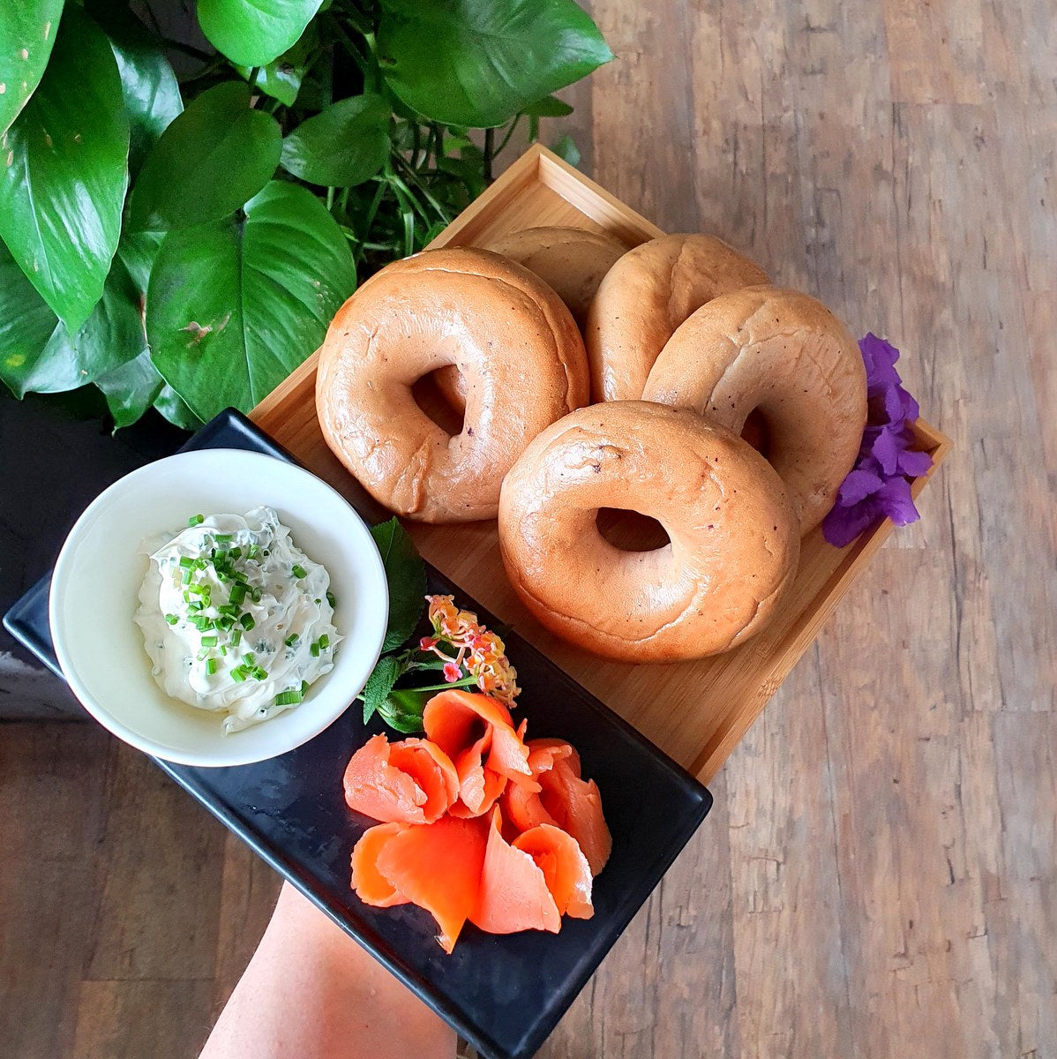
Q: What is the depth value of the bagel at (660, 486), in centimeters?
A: About 49.1 cm.
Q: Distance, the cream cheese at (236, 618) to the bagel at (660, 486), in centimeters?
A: Around 14.9 cm, point to point.
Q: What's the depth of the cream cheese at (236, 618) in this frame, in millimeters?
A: I'd estimate 456 mm.
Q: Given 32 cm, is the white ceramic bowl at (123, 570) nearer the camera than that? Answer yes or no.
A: no
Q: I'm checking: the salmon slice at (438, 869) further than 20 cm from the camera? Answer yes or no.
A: yes
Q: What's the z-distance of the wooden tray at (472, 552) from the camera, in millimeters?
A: About 562 mm from the camera.
